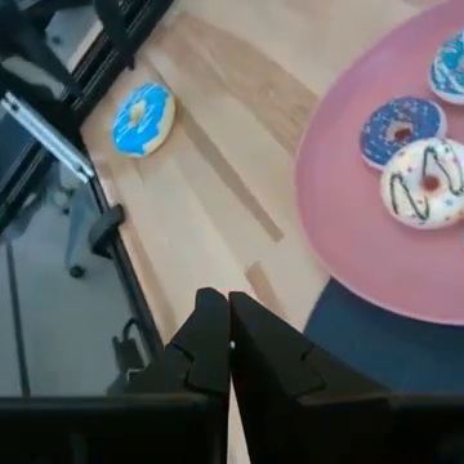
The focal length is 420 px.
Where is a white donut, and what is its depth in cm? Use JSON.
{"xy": [433, 182], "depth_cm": 22.6}
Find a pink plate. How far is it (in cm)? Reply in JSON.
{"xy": [405, 266], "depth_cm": 23.5}
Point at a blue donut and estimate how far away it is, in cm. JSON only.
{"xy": [410, 116], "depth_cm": 25.4}
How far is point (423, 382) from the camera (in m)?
0.224
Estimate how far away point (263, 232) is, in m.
0.329
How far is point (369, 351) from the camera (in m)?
0.248
